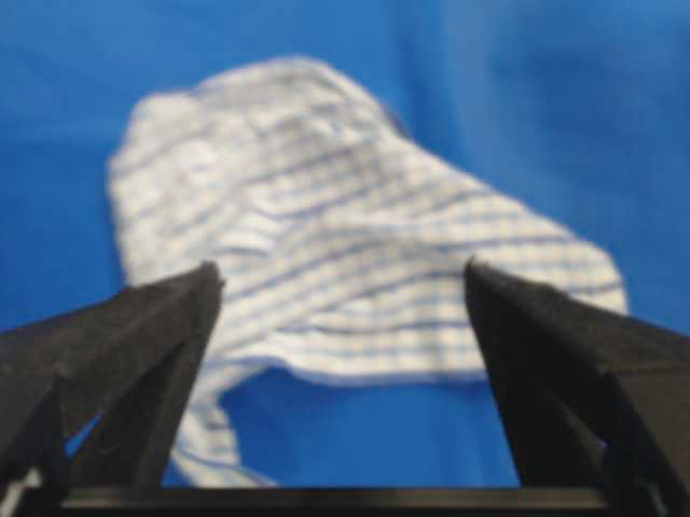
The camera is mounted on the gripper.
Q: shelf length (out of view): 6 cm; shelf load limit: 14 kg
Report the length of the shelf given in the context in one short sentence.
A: The shelf's length is 6 cm.
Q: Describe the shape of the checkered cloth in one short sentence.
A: It has an irregular, crumpled shape with uneven edges.
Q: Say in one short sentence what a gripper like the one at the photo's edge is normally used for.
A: It is normally used for grasping and holding objects.
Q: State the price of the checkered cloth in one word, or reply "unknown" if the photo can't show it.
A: Unknown
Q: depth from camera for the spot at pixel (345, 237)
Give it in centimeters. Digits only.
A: 37.1
